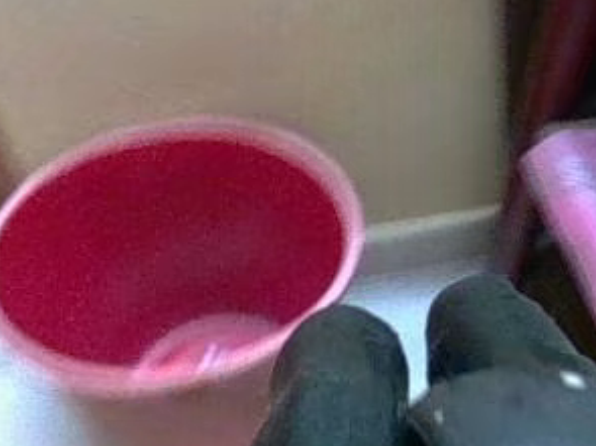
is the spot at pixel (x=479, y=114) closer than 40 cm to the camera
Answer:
no
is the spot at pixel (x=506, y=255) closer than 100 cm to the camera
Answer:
yes
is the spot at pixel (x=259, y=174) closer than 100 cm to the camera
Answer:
yes
